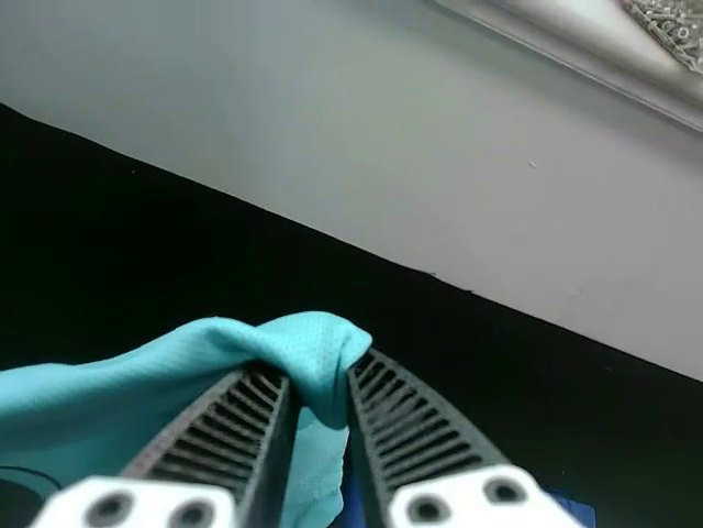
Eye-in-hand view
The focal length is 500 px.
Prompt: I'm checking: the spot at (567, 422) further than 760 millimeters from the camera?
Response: no

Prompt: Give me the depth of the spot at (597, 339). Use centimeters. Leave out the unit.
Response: 50.1

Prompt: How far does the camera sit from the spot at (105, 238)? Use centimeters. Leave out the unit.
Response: 41.2

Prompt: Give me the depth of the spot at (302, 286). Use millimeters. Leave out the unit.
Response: 441

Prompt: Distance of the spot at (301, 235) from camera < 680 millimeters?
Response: yes

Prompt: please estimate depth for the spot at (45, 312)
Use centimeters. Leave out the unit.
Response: 36.5

